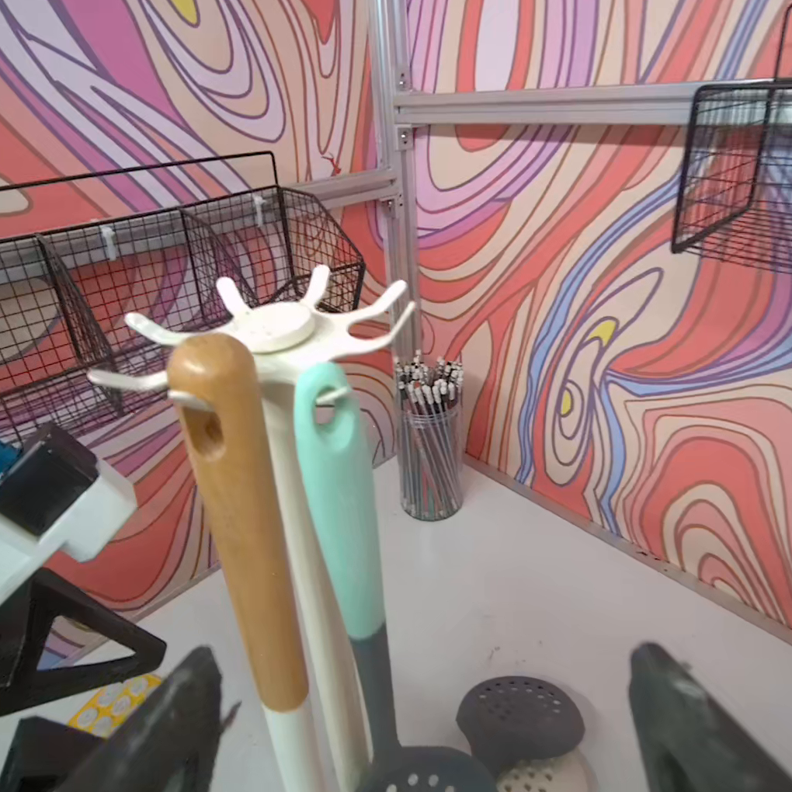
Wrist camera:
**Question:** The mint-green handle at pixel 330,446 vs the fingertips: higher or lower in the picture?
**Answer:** Higher.

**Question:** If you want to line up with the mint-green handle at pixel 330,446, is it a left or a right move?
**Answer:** Left.

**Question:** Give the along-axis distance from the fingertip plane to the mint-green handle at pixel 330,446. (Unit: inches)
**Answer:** 2.2 inches.

